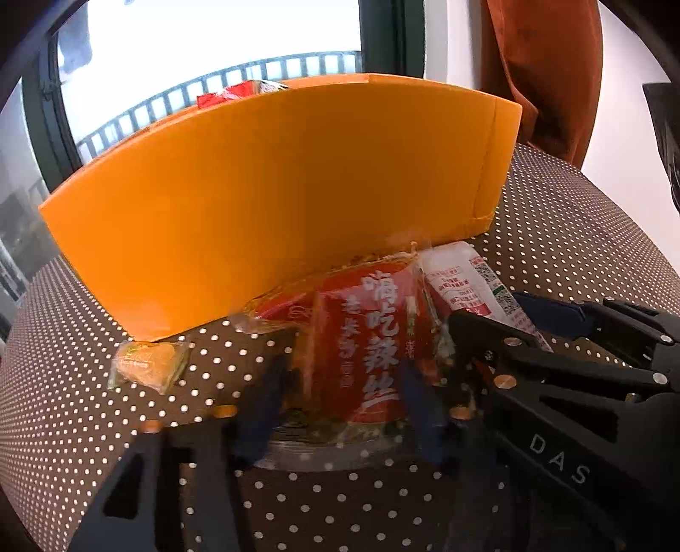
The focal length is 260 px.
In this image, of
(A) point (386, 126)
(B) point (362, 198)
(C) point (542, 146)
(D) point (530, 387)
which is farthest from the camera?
(C) point (542, 146)

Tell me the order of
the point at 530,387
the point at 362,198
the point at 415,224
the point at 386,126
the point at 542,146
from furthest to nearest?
1. the point at 542,146
2. the point at 415,224
3. the point at 362,198
4. the point at 386,126
5. the point at 530,387

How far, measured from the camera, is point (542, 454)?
1.73 inches

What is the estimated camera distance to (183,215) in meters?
0.09

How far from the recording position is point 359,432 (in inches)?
3.85

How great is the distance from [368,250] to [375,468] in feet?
0.37

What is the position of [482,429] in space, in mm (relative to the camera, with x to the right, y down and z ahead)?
(39, 37, 59)

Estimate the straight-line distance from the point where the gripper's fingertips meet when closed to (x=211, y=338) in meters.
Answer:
0.08

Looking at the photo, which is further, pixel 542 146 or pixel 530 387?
pixel 542 146

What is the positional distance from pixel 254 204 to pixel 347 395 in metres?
0.09

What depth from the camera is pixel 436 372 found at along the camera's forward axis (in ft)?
0.36

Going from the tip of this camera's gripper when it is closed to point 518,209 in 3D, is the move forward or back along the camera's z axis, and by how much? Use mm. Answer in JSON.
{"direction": "forward", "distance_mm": 89}

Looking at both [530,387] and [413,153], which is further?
[413,153]

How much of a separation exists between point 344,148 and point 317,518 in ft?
0.50

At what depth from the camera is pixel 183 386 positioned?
0.383ft

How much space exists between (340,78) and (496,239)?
0.26 meters

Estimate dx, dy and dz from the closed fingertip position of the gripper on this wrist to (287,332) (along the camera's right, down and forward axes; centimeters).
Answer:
(-3.0, -1.5, 0.7)

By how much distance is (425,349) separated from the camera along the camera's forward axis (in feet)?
0.37

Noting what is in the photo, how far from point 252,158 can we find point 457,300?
0.380ft

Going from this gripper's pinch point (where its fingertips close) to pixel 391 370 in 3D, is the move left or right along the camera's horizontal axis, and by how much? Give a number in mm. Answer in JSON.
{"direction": "right", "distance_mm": 20}

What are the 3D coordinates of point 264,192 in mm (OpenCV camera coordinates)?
(-32, -42, 96)

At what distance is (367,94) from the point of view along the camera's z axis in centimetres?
7.9

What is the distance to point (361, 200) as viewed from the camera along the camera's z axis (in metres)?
0.12

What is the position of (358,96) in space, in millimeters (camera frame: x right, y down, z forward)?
(6, -77, 79)

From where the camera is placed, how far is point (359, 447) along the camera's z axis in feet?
0.31

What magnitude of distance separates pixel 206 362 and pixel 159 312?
0.04m

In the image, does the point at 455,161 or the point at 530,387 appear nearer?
the point at 530,387
